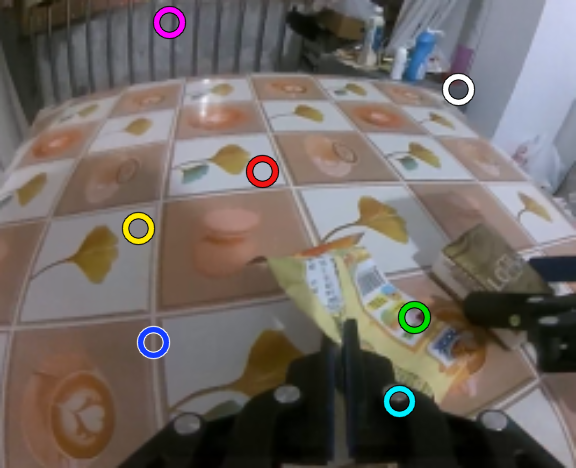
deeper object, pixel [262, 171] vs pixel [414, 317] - pixel [262, 171]
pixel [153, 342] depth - 14.4 cm
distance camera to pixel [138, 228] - 20.2 cm
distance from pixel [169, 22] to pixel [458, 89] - 179.4 cm
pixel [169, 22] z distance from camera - 165.8 cm
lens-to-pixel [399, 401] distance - 7.1 cm
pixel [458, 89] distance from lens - 98.9 cm
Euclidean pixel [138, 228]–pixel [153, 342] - 8.8 cm
